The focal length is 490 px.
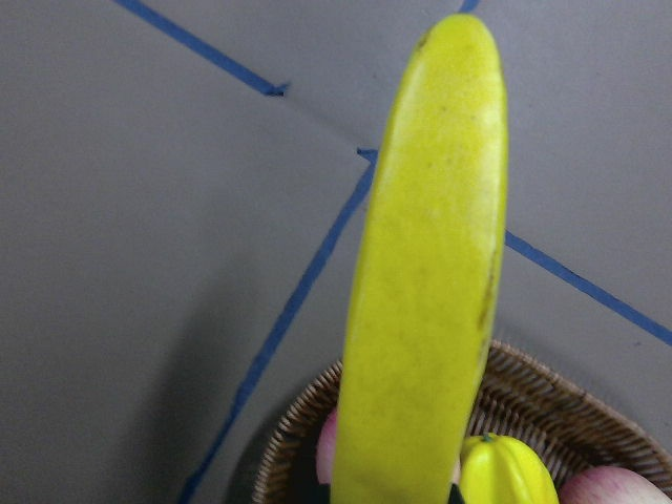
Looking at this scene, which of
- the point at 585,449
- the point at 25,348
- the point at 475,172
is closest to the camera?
the point at 475,172

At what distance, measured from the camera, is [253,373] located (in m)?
0.34

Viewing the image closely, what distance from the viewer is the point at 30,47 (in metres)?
0.33

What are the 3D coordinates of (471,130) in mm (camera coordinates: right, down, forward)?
(29, -26, 105)

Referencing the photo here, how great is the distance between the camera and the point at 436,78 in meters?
0.11

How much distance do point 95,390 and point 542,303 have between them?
1.059ft

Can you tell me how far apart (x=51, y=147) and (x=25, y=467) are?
0.21 metres

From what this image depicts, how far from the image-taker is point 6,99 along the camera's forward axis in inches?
12.97

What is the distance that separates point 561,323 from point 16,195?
39.8 cm

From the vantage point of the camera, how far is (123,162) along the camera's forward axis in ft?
1.10

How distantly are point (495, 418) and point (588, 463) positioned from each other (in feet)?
0.26

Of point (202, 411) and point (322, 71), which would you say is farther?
point (322, 71)

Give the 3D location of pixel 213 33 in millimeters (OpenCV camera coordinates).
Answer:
(-89, -157, 351)

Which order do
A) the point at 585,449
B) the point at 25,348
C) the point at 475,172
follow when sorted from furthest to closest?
the point at 585,449 > the point at 25,348 > the point at 475,172

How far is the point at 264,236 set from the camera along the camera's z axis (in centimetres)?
34.4

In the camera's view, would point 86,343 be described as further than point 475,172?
Yes

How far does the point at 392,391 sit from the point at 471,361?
1.9cm

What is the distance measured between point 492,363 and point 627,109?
0.783 ft

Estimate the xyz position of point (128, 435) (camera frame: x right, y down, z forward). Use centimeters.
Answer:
(-13.9, 12.3, 32.3)

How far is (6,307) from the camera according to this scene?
1.051 ft

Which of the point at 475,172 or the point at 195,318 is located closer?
the point at 475,172

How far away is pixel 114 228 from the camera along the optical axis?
1.091 ft

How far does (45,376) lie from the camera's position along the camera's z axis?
0.32 meters
